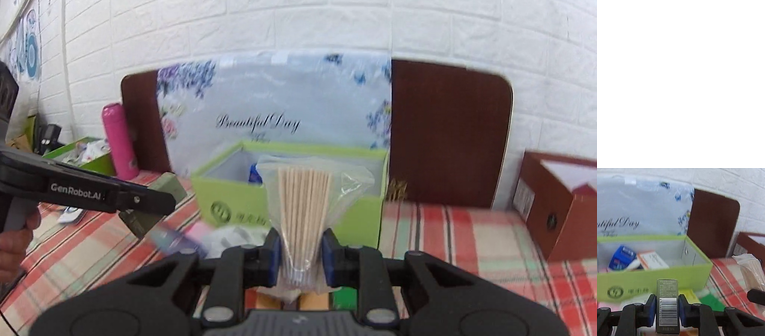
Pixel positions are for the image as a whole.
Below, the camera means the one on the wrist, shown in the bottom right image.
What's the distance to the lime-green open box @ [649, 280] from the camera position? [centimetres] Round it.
31 cm
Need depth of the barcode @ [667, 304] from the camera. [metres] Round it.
0.13 m
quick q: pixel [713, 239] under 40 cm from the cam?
no
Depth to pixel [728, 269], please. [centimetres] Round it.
52 cm
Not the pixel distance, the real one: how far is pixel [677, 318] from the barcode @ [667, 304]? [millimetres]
16 mm
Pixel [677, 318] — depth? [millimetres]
122 mm
